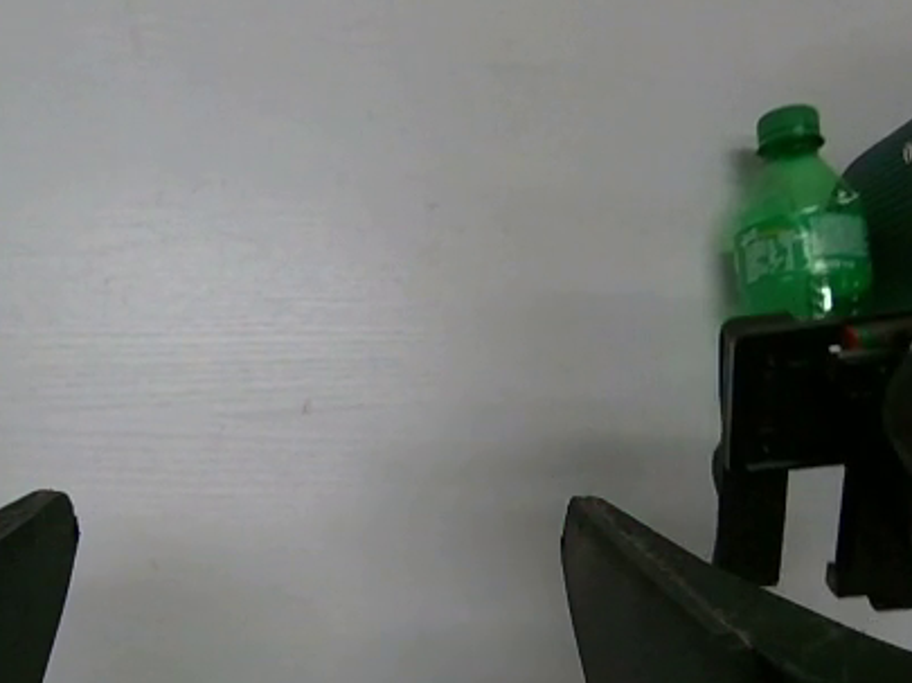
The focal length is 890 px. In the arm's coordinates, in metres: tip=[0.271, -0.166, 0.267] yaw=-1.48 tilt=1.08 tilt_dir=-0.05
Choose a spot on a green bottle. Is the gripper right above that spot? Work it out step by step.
Green bottle: pixel (802, 237)
Where the gripper would land: (192, 547)
Offset right in the picture: about 0.275 m
Offset up in the picture: about 0.147 m
Picture right, in the arm's axes = (cos(yaw), sin(yaw)) = (cos(-1.48), sin(-1.48)) = (0.091, -0.996)
Picture up, in the arm's axes = (-sin(yaw), cos(yaw)) = (0.996, 0.091)
Move = offset right * picture right + offset up * picture up = 0.275 * (0.091, -0.996) + 0.147 * (0.996, 0.091) = (0.171, -0.261) m
Target = tip + move = (0.271, -0.166) + (0.171, -0.261) = (0.442, -0.427) m
Distance to move = sqrt(0.171^2 + (-0.261)^2) = 0.312 m
Lined up (within 0.02 m)? 0.312 >= 0.02, so no
